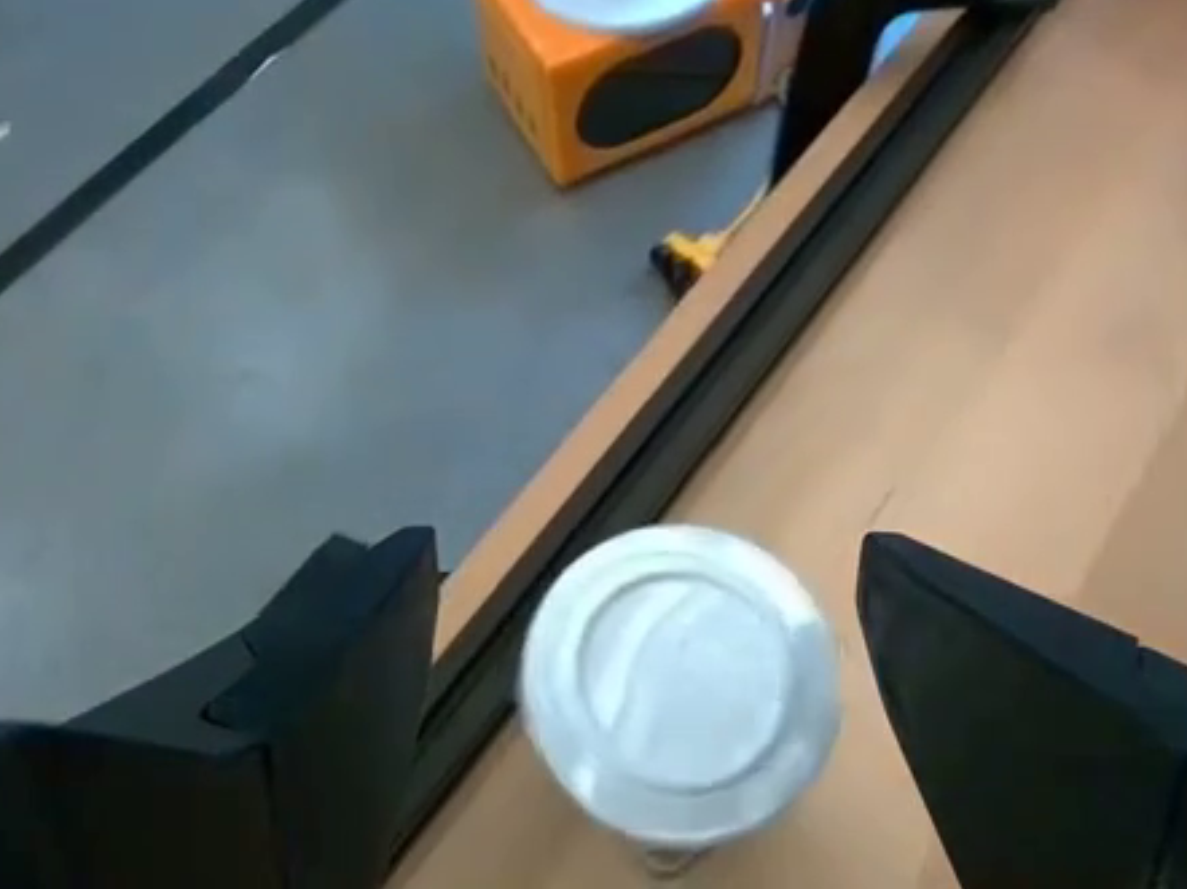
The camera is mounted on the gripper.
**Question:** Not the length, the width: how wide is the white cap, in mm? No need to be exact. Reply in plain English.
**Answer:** The white cap measures 44 mm across.

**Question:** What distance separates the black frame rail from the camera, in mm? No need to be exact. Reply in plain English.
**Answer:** From the lens, the black frame rail is about 256 mm away.

